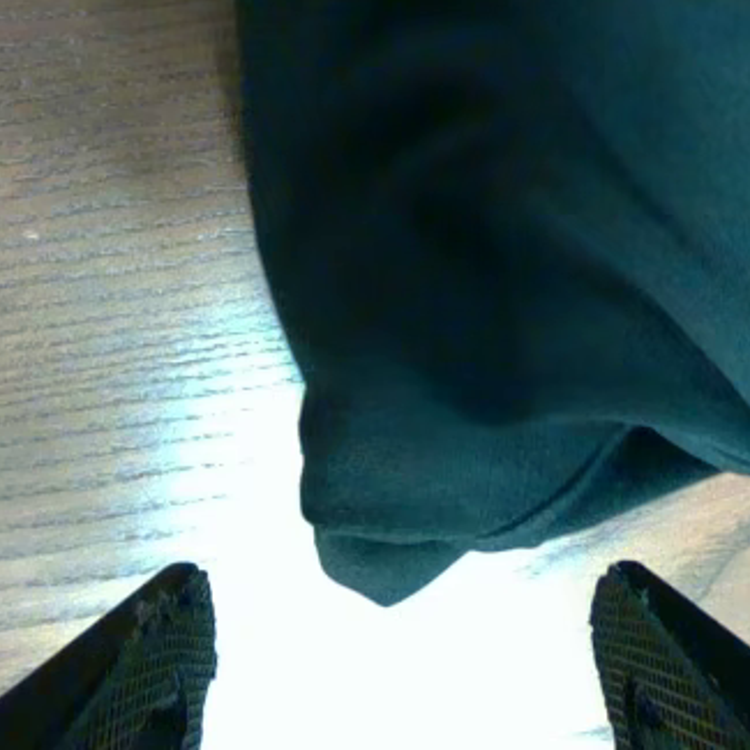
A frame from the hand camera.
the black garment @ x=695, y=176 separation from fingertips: 10 centimeters
